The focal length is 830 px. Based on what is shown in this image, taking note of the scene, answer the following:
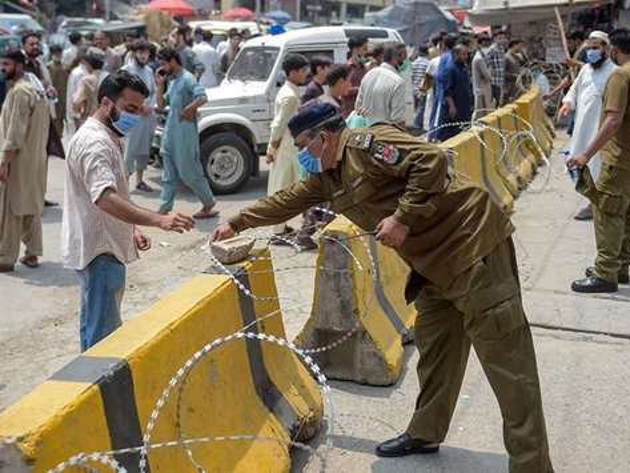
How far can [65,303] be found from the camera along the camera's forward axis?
23.0ft

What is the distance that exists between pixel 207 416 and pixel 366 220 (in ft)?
3.84

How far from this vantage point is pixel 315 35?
1245cm

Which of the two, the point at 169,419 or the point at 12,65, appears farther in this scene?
the point at 12,65

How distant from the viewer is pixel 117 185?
4.32 meters

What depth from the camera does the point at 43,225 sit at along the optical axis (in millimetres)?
9663

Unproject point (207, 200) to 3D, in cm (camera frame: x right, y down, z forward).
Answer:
(-125, -42, 963)

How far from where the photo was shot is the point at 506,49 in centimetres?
1864

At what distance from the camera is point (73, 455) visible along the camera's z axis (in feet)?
8.25

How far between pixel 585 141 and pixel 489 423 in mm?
3649

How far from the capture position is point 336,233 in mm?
4916

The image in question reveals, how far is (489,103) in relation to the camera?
1551cm

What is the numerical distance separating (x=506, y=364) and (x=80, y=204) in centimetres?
229

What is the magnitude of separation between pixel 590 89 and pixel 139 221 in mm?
5083

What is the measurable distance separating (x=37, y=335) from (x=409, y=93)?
9569 mm

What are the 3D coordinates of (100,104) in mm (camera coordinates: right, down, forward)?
(-1129, -694, 4371)

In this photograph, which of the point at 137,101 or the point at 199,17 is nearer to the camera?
the point at 137,101

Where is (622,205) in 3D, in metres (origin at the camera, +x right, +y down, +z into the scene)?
(2.44, -0.24, 6.63)

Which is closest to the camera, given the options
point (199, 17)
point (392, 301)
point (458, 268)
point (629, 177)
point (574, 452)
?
point (458, 268)

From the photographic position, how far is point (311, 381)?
452cm

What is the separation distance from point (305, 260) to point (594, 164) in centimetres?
282

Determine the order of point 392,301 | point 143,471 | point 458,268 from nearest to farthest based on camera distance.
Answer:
point 143,471
point 458,268
point 392,301
